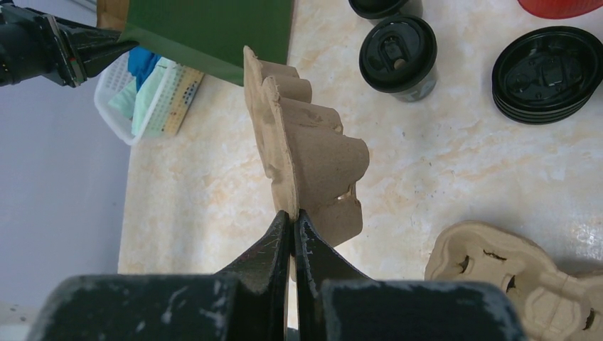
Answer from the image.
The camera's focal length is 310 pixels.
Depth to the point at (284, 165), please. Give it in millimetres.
142 mm
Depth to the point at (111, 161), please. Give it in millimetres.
845 mm
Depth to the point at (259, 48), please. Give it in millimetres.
516 mm
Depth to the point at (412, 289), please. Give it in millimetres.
33 mm
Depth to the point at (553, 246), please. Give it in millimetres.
329 mm
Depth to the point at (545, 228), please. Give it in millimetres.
335 mm
